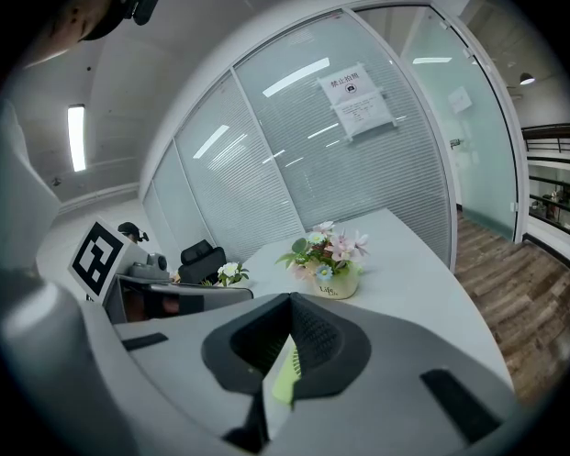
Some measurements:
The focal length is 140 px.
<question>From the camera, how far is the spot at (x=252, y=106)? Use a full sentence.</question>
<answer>The picture puts the spot at (x=252, y=106) at a depth of 863mm.</answer>
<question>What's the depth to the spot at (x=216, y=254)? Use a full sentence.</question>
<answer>In this image, the depth of the spot at (x=216, y=254) is roughly 1320mm.</answer>
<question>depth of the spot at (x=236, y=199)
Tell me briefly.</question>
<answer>The spot at (x=236, y=199) lies at roughly 1196mm from the camera.</answer>
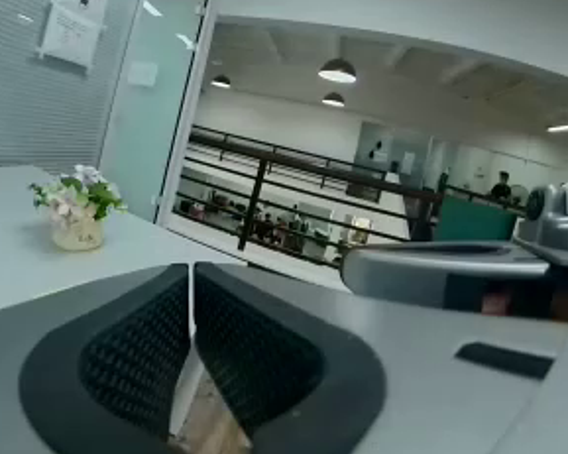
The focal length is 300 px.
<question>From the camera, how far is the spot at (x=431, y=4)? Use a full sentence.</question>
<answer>The picture puts the spot at (x=431, y=4) at a depth of 1956mm.</answer>
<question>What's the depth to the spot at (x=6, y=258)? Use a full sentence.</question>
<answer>In this image, the depth of the spot at (x=6, y=258) is roughly 456mm.</answer>
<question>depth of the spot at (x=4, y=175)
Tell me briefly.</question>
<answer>The spot at (x=4, y=175) lies at roughly 739mm from the camera.</answer>
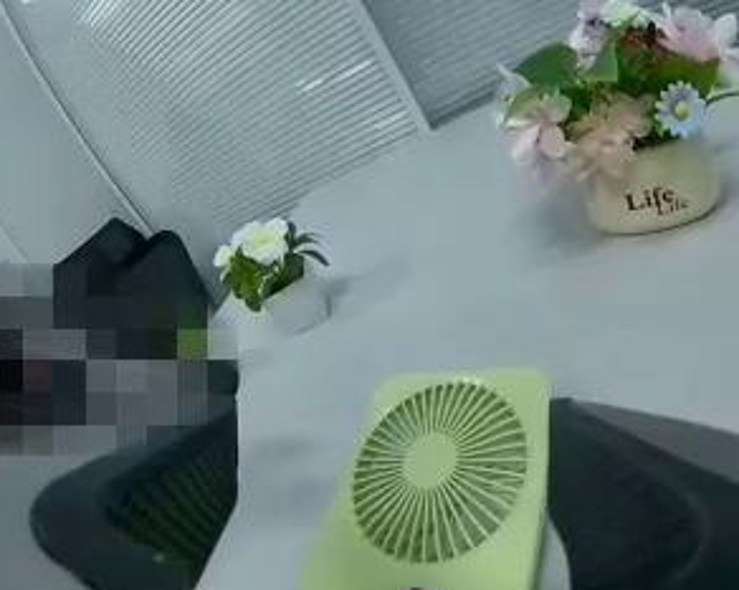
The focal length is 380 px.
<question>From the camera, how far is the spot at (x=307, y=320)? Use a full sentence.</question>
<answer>The picture puts the spot at (x=307, y=320) at a depth of 479mm.</answer>
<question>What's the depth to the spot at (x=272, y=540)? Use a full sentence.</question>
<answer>In this image, the depth of the spot at (x=272, y=540) is roughly 277mm.</answer>
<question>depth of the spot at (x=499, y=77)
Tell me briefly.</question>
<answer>The spot at (x=499, y=77) lies at roughly 780mm from the camera.</answer>
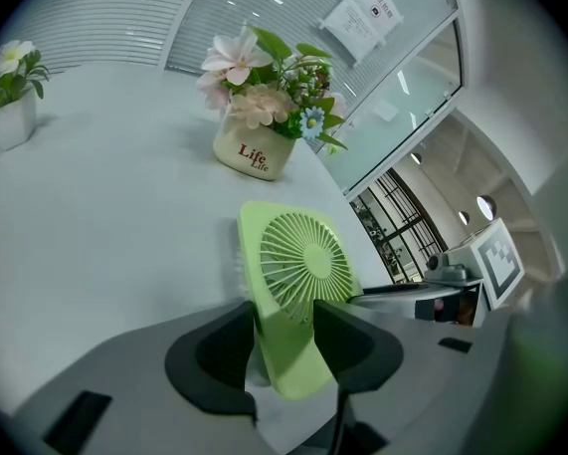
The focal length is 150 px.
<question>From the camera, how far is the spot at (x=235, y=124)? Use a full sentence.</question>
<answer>The picture puts the spot at (x=235, y=124) at a depth of 165mm.</answer>
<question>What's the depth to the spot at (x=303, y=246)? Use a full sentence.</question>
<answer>In this image, the depth of the spot at (x=303, y=246) is roughly 131mm.</answer>
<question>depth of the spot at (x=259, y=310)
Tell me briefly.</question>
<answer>The spot at (x=259, y=310) lies at roughly 92mm from the camera.</answer>
